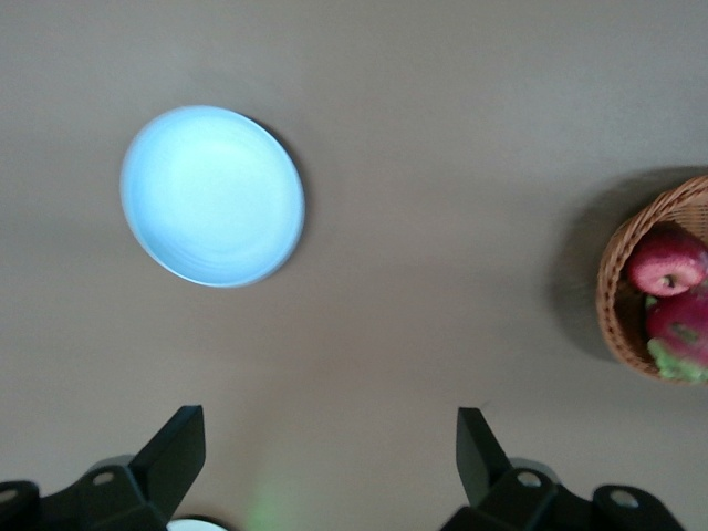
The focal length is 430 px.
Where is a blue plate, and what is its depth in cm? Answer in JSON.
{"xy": [212, 196], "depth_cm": 49.2}
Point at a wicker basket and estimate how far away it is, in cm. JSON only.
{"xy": [623, 325], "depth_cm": 49.6}
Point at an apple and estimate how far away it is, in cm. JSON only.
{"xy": [667, 262], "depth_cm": 42.6}
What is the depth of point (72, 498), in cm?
10.1
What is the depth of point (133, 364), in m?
0.567
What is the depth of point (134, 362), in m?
0.567
